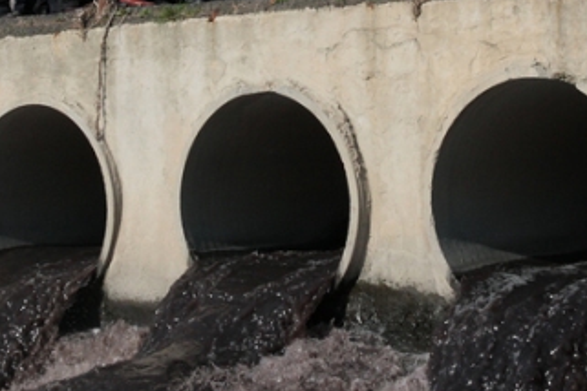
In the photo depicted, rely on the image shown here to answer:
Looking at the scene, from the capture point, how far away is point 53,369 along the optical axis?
13912mm

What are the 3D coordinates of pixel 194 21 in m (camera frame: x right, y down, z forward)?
(-0.85, -1.50, 14.22)

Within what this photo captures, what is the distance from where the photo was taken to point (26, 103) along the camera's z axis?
601 inches

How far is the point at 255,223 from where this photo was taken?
15217 mm

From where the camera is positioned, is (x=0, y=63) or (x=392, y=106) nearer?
(x=392, y=106)

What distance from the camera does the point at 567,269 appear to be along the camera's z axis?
1290 cm

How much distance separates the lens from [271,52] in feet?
45.0

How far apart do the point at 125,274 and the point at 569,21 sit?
494 cm

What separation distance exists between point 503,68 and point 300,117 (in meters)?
3.56

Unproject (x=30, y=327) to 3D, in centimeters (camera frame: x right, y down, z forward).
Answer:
(-221, 111, 1421)

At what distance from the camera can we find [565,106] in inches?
543

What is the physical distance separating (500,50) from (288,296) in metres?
2.57

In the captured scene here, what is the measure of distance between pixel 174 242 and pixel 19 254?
7.33 feet

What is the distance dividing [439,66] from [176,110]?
275 centimetres

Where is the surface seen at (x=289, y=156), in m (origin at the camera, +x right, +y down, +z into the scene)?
(-0.03, -0.37, 15.77)

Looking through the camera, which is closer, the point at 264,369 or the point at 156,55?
the point at 264,369

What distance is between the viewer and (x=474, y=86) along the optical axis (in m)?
12.4

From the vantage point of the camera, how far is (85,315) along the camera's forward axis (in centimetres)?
1479

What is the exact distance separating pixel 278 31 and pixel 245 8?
1.44ft

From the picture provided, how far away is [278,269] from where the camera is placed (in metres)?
14.1
